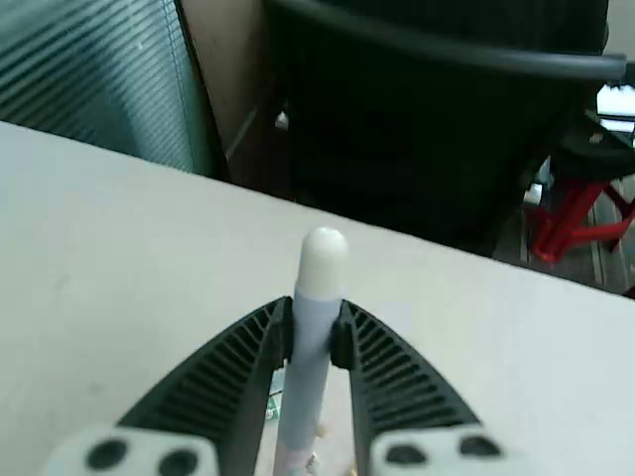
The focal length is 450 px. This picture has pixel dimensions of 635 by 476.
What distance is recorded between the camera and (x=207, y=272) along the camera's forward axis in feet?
1.58

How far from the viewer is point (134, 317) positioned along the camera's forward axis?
444 mm

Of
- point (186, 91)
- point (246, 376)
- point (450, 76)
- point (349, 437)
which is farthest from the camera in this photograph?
point (186, 91)

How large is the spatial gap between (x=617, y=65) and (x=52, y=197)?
64.4 cm

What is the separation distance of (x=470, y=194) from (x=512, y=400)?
35.2 cm

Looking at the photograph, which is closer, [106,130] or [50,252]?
[50,252]

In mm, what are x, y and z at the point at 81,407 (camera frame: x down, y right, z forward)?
(146, -213, 389)

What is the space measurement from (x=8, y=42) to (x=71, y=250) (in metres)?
0.46

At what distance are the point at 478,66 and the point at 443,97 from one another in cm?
6.4

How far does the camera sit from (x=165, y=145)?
110.7 cm

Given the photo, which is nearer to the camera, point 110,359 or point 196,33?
point 110,359

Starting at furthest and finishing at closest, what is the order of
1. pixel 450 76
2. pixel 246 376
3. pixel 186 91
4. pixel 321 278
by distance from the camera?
pixel 186 91 → pixel 450 76 → pixel 321 278 → pixel 246 376

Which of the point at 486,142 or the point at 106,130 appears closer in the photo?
the point at 486,142

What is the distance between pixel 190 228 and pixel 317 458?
0.28 m

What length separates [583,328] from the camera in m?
0.47

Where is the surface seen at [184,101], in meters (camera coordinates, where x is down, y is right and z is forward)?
(-0.344, -0.359, 1.127)

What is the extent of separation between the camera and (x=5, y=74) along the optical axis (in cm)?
71.7

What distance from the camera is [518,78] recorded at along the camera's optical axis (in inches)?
18.95

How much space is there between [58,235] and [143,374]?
0.668 feet

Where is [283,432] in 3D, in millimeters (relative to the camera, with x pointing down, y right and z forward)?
(71, -16, 164)

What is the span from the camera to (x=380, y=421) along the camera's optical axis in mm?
88

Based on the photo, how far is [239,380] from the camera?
98mm

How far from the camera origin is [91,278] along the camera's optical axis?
469mm
